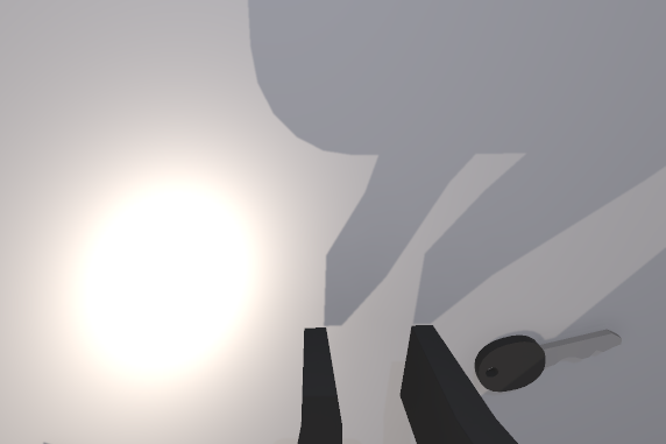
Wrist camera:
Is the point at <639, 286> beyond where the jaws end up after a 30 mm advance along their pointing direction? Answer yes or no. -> no
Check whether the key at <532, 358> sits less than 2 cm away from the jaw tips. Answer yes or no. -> no
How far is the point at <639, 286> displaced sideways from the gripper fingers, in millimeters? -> 80 to the right
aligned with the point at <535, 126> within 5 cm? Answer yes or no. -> no
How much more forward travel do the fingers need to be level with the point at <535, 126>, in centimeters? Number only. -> 1.7
